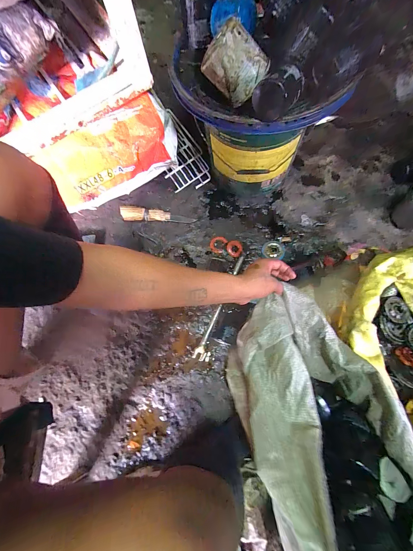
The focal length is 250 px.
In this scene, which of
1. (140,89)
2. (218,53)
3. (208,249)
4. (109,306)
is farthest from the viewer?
(208,249)

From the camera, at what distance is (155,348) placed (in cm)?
69.3

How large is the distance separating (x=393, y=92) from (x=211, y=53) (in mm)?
671

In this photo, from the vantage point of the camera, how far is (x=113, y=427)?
64.0cm

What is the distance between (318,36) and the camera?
433mm

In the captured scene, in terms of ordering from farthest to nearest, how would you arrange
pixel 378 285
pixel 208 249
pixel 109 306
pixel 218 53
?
pixel 208 249
pixel 378 285
pixel 218 53
pixel 109 306

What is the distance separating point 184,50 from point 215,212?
1.304ft

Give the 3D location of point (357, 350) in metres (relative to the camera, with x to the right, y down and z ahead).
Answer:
(0.304, 0.150, 0.496)

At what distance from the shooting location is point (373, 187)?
784 millimetres

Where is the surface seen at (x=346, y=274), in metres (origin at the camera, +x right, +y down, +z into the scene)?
(0.345, -0.003, 0.608)

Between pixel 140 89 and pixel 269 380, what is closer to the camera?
pixel 269 380

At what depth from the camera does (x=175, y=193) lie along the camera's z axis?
82.9cm

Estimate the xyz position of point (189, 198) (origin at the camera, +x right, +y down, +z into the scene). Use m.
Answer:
(-0.056, -0.255, 0.820)

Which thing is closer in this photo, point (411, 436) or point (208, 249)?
point (411, 436)

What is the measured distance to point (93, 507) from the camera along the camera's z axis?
0.194 m

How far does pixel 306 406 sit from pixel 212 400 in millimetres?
286

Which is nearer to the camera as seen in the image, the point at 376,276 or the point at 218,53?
the point at 218,53

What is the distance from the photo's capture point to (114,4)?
0.451m

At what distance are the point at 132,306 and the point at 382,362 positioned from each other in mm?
513

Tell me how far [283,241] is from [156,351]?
49.6 centimetres

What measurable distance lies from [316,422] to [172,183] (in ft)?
2.491

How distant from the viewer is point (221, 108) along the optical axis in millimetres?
509

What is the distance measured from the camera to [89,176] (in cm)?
62.8
